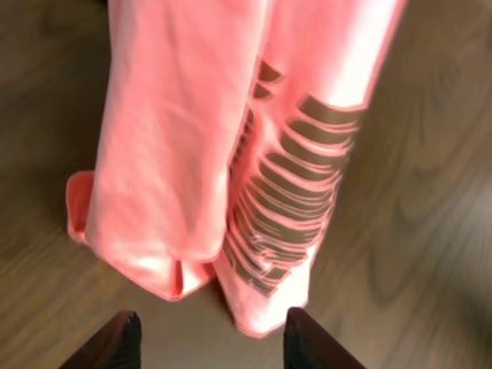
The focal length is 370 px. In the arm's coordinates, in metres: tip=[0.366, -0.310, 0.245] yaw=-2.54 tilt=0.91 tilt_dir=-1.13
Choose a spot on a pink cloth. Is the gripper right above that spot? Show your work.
Pink cloth: at (245, 62)
Going straight down, the gripper lands at: (141, 355)
Error right in the picture ≈ 0.020 m
Error up in the picture ≈ 0.105 m
Picture right, in the arm's axes = (cos(yaw), sin(yaw)) = (cos(-2.54), sin(-2.54)) = (-0.824, -0.566)
Picture up, in the arm's axes = (-sin(yaw), cos(yaw)) = (0.566, -0.824)
Move = error right · picture right + error up · picture up = 0.020 · (-0.824, -0.566) + 0.105 · (0.566, -0.824) = (0.043, -0.098) m
Target = tip + move = (0.366, -0.310) + (0.043, -0.098) = (0.409, -0.408) m
Length of the move = √(0.043² + (-0.098)²) = 0.107 m
Lined up (within 0.02 m)? 0.107 ≥ 0.02, so no
